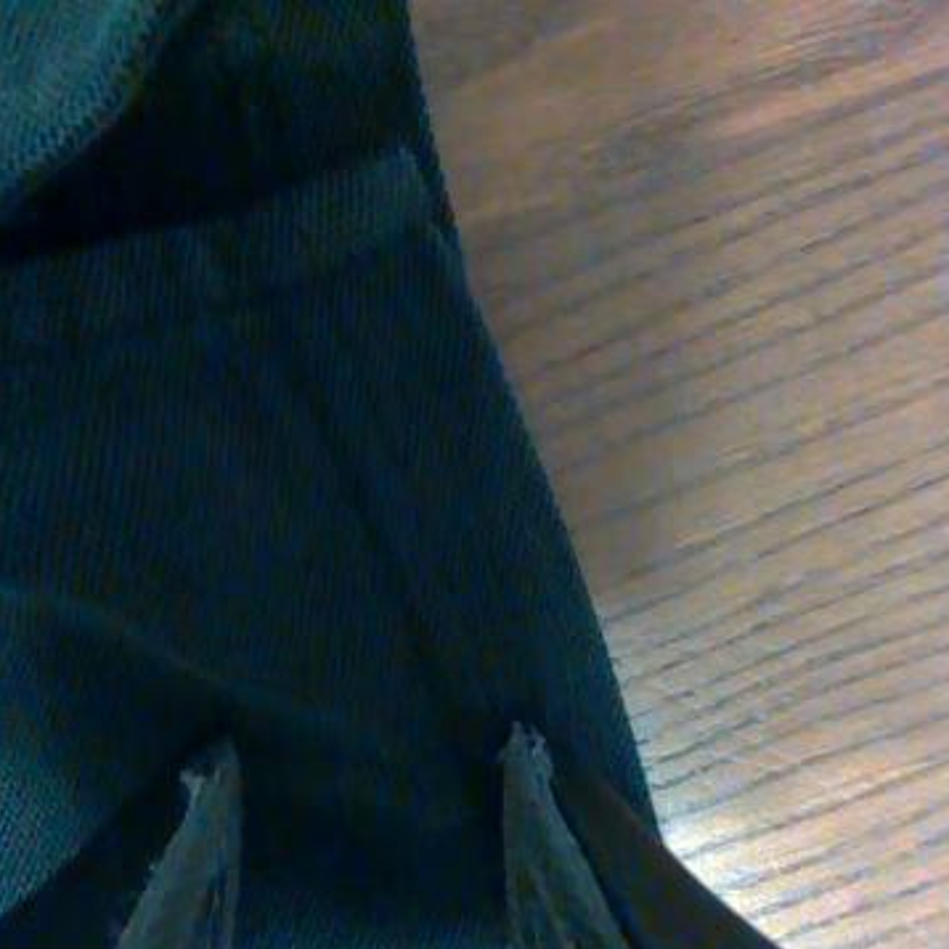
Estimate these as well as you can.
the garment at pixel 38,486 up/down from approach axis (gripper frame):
up 3.3 centimeters
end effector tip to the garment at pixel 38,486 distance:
4.8 centimeters
